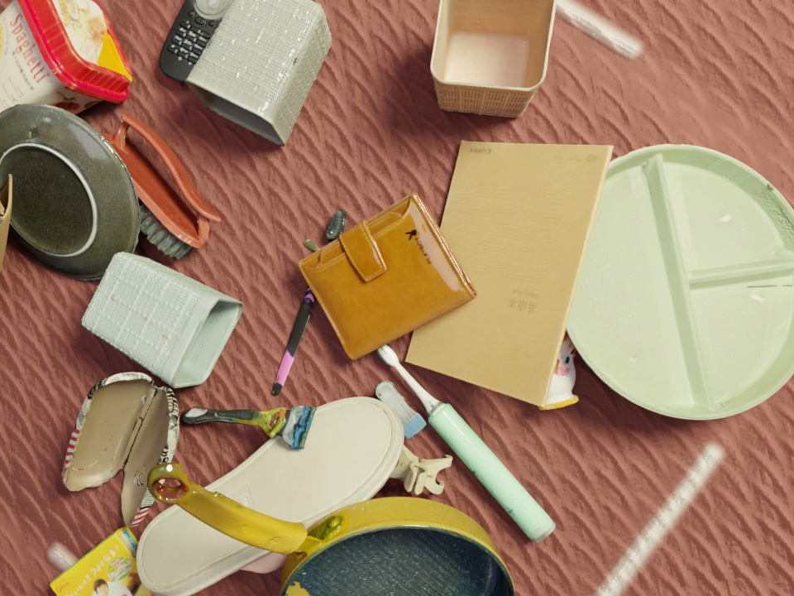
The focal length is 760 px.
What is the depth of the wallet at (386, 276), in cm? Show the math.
Edges: (324, 313), (448, 244)
True span parallel to the image plane ≈ 12.5 cm
Apparent span = sqrt((448 - 324)^2 + (313 - 244)^2) = 142 px
Depth = focal length * true span / apparent span = 760 * 12.5 / 142 = 66.9 cm
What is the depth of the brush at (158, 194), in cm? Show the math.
Edges: (116, 129), (202, 248)
True span parallel to the image plane ≈ 14.0 cm
Apparent span = sqrt((202 - 116)^2 + (248 - 129)^2) = 147 px
Depth = focal length * true span / apparent span = 760 * 14.0 / 147 = 72.4 cm
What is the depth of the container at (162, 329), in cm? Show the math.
Edges: (97, 287), (222, 351)
True span parallel to the image plane ≈ 13.2 cm
Apparent span = sqrt((222 - 97)^2 + (351 - 287)^2) = 140 px
Depth = focal length * true span / apparent span = 760 * 13.2 / 140 = 71.7 cm
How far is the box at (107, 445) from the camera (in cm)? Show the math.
Edges: (130, 372), (76, 492)
True span parallel to the image plane ≈ 11.9 cm
Apparent span = sqrt((130 - 76)^2 + (492 - 372)^2) = 132 px
Depth = focal length * true span / apparent span = 760 * 11.9 / 132 = 68.5 cm
